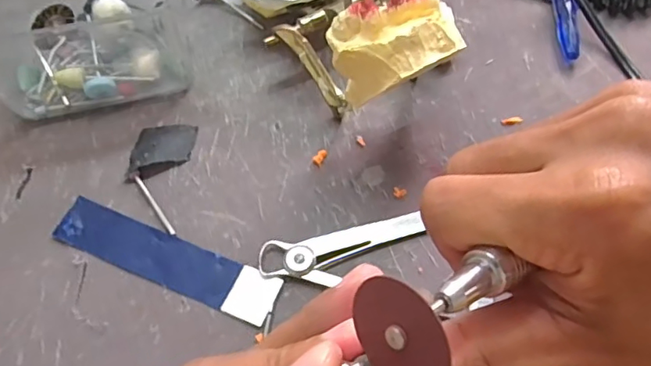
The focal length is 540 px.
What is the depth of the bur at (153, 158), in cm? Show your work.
Endpoints: (192, 125), (169, 234)
Physical span ≈ 5.2 cm
Apparent span = sqrt((192 - 169)^2 + (234 - 125)^2) = 111 px
Distance from the camera = focal length * physical span / apparent span = 540 * 5.2 / 111 = 25.3 cm
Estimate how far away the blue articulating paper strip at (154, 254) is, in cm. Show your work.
Endpoints: (63, 217), (272, 307)
Physical span ≈ 9.8 cm
Apparent span = sqrt((272 - 63)^2 + (307 - 217)^2) = 228 px
Distance from the camera = focal length * physical span / apparent span = 540 * 9.8 / 228 = 23.2 cm
